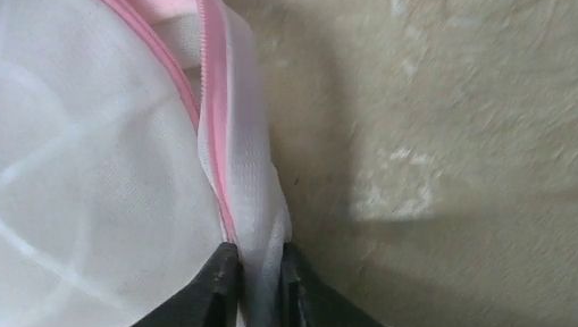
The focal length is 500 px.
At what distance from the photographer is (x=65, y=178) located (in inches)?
5.96

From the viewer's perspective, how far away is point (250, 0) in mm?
154

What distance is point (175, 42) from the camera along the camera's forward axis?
0.157m

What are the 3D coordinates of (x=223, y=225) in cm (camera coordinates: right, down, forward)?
(-1.9, 1.8, 14.0)

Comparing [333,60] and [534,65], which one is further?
[333,60]

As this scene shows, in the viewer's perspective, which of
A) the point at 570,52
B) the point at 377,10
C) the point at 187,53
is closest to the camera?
the point at 570,52

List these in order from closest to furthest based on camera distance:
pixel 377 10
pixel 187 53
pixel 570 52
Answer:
pixel 570 52
pixel 377 10
pixel 187 53

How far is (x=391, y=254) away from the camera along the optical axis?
0.137m

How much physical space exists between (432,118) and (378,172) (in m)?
0.020

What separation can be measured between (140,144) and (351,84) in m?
0.064

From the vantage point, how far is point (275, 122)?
0.153 meters

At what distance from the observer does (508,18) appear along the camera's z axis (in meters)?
0.117

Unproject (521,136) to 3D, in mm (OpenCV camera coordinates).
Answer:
(54, -6, 118)

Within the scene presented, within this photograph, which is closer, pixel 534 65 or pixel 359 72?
pixel 534 65

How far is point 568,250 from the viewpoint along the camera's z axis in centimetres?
11.4

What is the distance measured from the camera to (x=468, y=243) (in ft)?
0.413

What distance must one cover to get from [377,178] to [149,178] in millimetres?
67

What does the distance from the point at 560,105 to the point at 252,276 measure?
3.25 inches

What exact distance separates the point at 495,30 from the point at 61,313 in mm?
148

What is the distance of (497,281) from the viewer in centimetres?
12.3

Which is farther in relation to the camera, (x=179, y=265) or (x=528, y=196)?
(x=179, y=265)

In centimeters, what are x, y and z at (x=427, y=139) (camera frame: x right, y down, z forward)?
(3.5, -0.6, 12.9)

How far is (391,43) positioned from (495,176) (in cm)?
4.3
